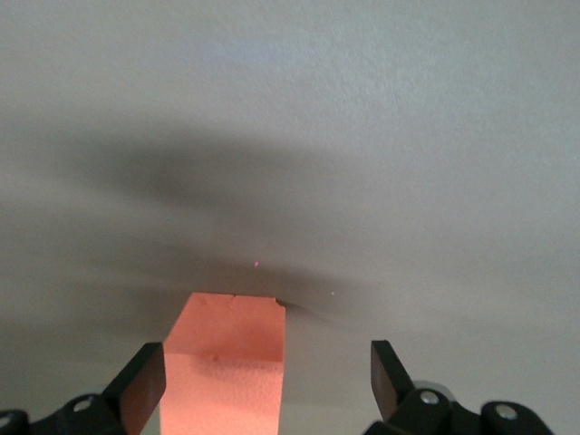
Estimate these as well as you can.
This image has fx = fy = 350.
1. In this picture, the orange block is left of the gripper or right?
That's left.
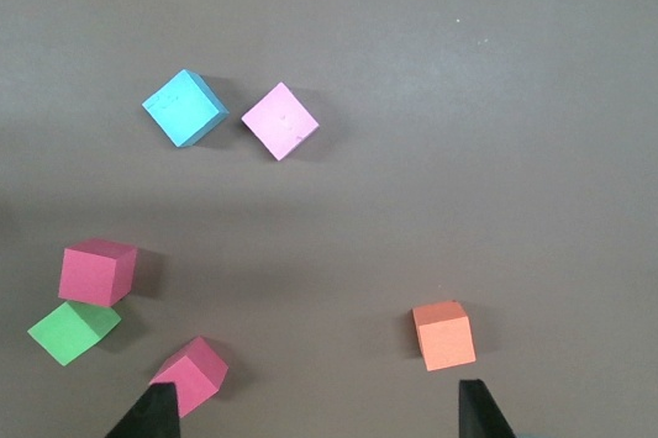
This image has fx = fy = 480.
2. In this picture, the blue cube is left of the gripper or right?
That's left.
